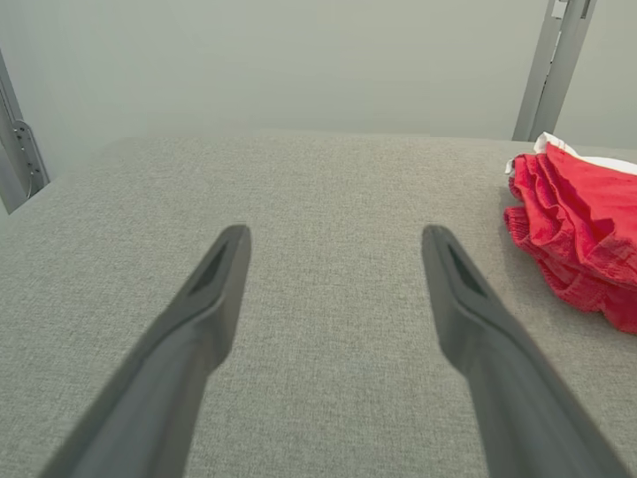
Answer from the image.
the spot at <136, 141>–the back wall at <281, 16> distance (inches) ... 14.4
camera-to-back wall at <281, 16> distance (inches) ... 27.9
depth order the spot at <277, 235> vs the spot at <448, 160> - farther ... spot at <448, 160>
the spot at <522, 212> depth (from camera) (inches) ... 11.8
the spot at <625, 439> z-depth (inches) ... 8.4
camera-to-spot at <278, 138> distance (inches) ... 19.3
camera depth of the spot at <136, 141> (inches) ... 19.8
